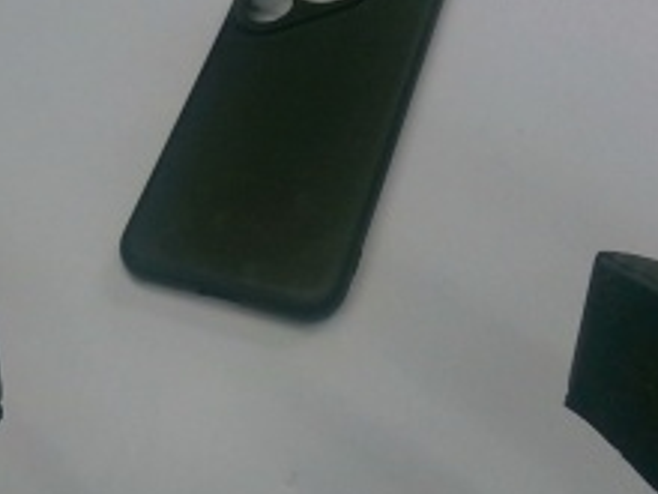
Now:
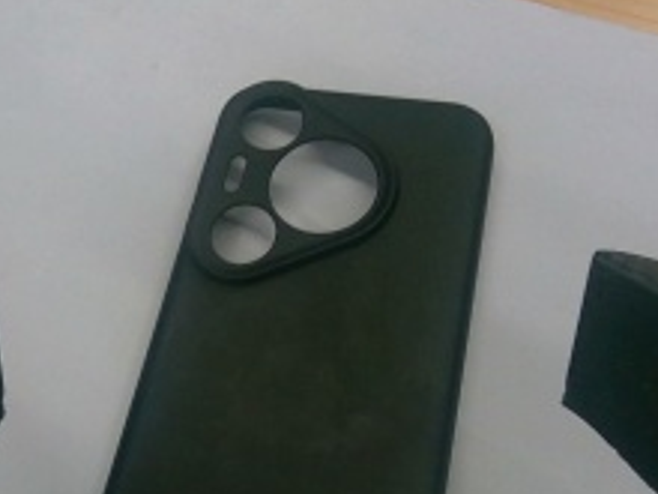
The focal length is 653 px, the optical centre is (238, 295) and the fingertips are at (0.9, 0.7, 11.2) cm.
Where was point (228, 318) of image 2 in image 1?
[253, 55]
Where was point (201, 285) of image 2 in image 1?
[237, 37]
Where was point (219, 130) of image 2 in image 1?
out of view
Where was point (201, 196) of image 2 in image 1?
out of view
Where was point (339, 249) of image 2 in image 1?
[335, 11]
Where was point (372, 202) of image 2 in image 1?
out of view
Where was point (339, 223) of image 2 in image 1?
out of view
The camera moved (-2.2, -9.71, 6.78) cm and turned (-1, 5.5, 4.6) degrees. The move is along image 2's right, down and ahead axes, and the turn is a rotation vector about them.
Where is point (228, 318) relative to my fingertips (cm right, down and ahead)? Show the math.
In image 1: (253, 55)
Lens distortion: small
Without the rotation = (253, 55) rotated by (1, -5.5, -4.6) degrees = (170, 43)
Disparity in y = 43 − 318 = -275 px
Pixels from centre = 43 − 295 = -252 px
Depth = (focal length × move down − pixels from centre × move ahead) ÷ disparity = (653 × (-9.71) − (-252) × 6.78) ÷ (-275) = (-6340.63 − (-1708.56)) ÷ (-275) = -4632.07 ÷ (-275) = 16.8 cm
Right of the camera = (x − centre x) × depth ÷ focal length = (228 − 238) × 16.8 ÷ 653 = -0.3 cm
Down from the camera = (y − centre y) × depth ÷ focal length = (318 − 295) × 16.8 ÷ 653 = 0.6 cm
Offset = (right, down, depth) − fingertips = (-0.3, 0.6, 16.8) − (0.9, 0.7, 11.2) = (-1.2, -0.1, 5.6) cm
Would closing now pinch that exact spot? no
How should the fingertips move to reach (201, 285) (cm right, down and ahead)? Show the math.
In image 1: (237, 37)
Lens distortion: small
Without the rotation = (237, 37) rotated by (1, -5.5, -4.6) degrees = (152, 26)
Disparity in y = 26 − 285 = -259 px
Pixels from centre = 26 − 295 = -269 px
Depth = (focal length × move down − pixels from centre × move ahead) ÷ disparity = (653 × (-9.71) − (-269) × 6.78) ÷ (-259) = (-6340.63 − (-1823.82)) ÷ (-259) = -4516.81 ÷ (-259) = 17.4 cm
Right of the camera = (x − centre x) × depth ÷ focal length = (201 − 238) × 17.4 ÷ 653 = -1.0 cm
Down from the camera = (y − centre y) × depth ÷ focal length = (285 − 295) × 17.4 ÷ 653 = -0.3 cm
Offset = (right, down, depth) − fingertips = (-1.0, -0.3, 17.4) − (0.9, 0.7, 11.2) = (-1.9, -1.0, 6.2) cm
Would closing now pinch that exact spot? no
